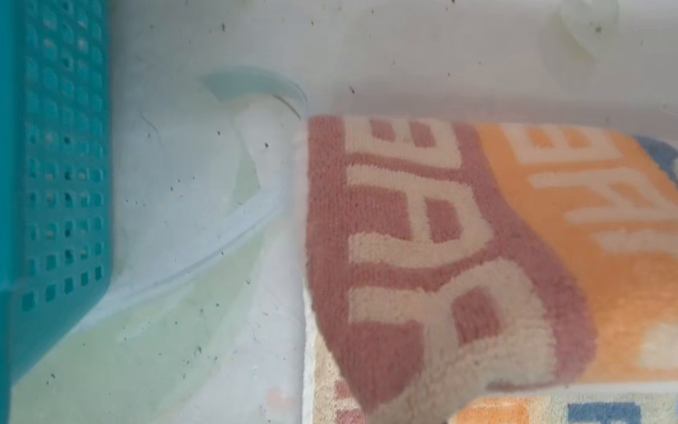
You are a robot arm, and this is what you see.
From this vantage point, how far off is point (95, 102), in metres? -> About 0.214m
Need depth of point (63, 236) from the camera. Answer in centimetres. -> About 18.2cm
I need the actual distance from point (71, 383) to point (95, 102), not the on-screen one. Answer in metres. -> About 0.134m
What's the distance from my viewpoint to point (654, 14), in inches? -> About 7.7in
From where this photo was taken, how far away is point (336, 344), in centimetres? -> About 10.1cm
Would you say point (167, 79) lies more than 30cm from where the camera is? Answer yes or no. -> No
